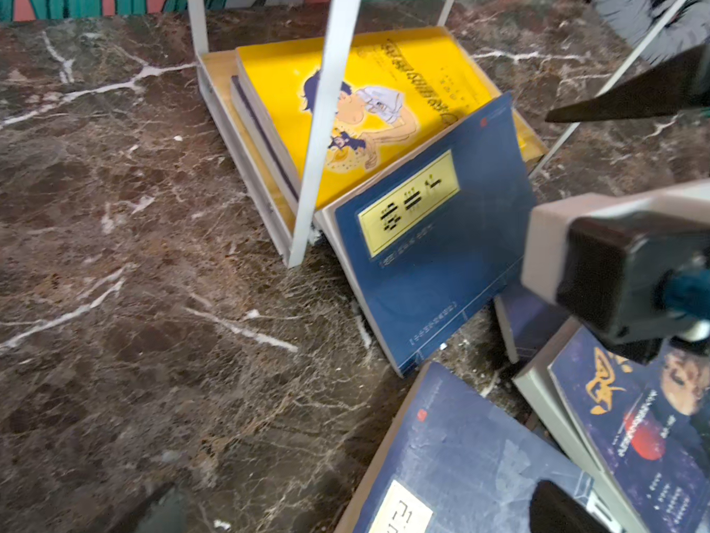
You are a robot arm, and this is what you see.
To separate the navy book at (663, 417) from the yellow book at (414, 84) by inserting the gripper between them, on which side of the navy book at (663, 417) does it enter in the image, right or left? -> left
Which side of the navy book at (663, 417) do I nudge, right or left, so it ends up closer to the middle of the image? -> right
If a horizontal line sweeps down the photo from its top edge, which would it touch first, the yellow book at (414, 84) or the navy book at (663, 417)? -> the yellow book
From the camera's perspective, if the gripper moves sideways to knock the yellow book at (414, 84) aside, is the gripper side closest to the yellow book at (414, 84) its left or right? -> right
